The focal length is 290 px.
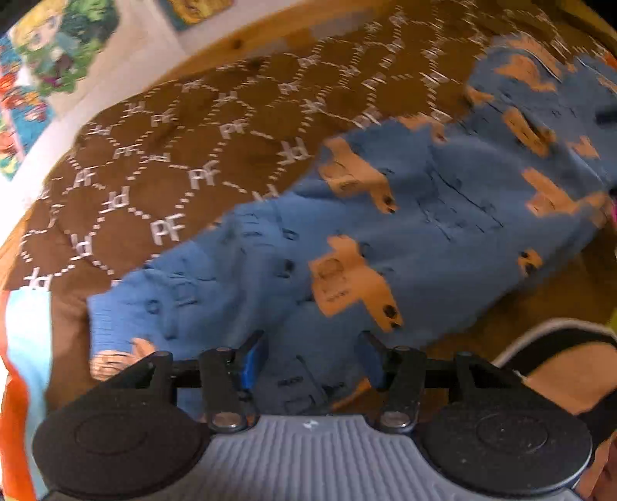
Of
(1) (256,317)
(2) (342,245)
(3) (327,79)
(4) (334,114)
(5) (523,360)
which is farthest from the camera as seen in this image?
(3) (327,79)

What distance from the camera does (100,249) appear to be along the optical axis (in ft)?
0.711

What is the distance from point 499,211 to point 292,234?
15.5cm

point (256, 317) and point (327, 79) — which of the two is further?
point (327, 79)

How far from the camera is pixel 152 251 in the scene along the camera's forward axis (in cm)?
23.6

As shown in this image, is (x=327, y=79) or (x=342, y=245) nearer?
(x=342, y=245)

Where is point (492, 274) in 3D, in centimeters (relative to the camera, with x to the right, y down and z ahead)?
(10.8, 0.4, 14.6)

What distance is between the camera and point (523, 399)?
0.055 meters

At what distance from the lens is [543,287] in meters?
0.135

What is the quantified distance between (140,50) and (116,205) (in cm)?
40.0

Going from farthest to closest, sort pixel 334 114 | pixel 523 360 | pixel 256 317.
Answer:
pixel 334 114 → pixel 256 317 → pixel 523 360

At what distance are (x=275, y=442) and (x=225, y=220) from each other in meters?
0.189

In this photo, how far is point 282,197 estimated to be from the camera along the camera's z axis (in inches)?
8.74

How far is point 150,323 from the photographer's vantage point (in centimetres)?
16.6

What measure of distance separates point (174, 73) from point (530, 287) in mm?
566

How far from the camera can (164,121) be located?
0.318m

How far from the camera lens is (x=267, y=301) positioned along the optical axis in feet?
0.611

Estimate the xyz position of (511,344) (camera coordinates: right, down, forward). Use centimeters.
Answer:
(11.8, 4.6, 13.4)

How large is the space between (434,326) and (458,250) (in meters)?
0.050

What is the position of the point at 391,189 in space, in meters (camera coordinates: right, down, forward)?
(0.063, -0.060, 0.212)

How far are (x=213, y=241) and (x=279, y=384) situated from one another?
0.120m

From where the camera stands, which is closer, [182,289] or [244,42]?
[182,289]

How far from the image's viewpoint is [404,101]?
0.271 metres
